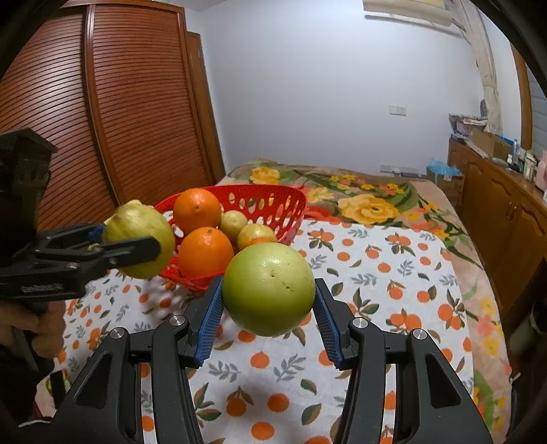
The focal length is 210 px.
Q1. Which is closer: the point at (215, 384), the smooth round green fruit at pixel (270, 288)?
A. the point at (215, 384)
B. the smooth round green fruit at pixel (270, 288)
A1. B

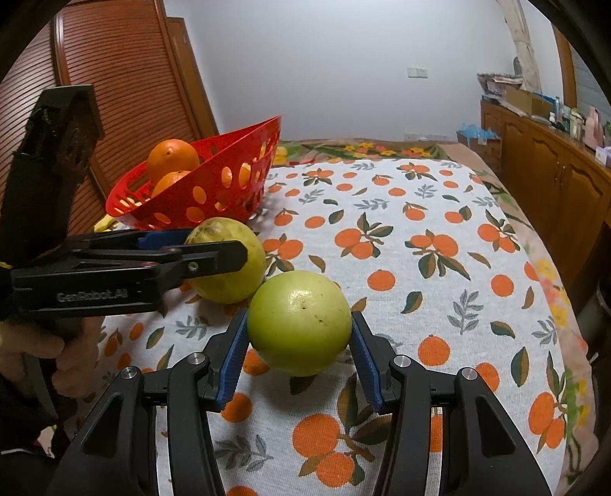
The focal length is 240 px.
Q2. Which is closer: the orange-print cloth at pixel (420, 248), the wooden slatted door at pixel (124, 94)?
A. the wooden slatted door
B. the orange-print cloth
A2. B

